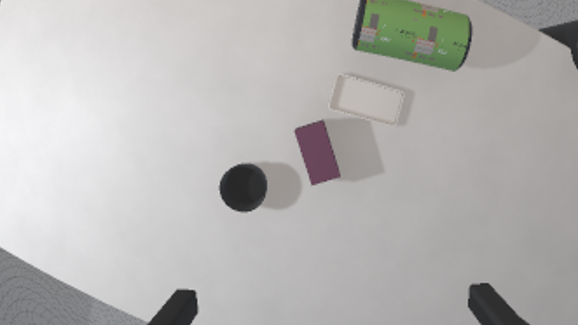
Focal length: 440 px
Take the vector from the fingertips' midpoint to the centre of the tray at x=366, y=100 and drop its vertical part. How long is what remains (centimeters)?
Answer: 8.1
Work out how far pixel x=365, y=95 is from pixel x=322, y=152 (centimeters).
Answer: 8.9
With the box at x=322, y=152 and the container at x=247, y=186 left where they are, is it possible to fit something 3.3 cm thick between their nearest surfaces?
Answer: Yes
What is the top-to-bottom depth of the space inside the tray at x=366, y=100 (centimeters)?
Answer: 0.8
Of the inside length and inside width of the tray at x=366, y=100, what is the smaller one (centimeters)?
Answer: 4.0
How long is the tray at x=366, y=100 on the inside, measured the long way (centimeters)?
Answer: 7.9
